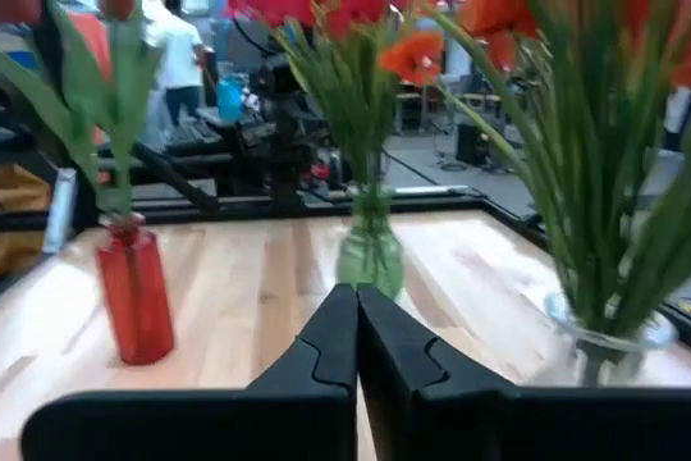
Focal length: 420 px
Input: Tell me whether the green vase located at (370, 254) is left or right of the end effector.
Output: right
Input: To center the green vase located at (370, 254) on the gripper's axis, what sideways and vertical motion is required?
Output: 4.3 centimetres to the right, 11.1 centimetres down
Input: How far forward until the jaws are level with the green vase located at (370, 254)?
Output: 28.7 centimetres
